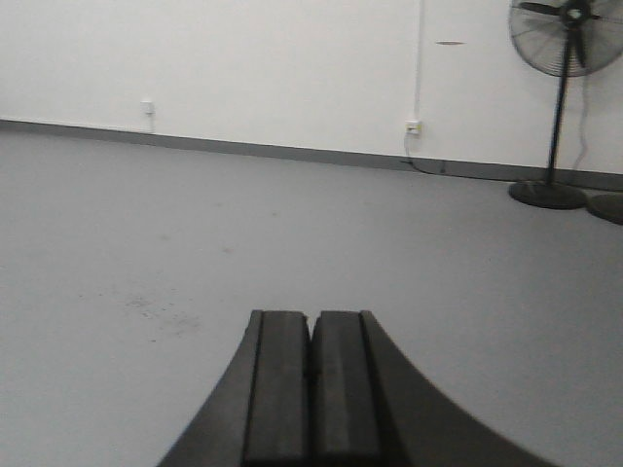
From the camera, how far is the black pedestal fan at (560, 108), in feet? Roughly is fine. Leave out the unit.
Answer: 8
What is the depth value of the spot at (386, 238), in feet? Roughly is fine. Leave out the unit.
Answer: 7
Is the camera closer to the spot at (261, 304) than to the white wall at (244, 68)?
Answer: yes
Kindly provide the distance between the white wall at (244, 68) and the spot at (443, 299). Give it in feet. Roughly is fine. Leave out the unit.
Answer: 7
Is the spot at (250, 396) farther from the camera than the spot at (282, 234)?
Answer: no
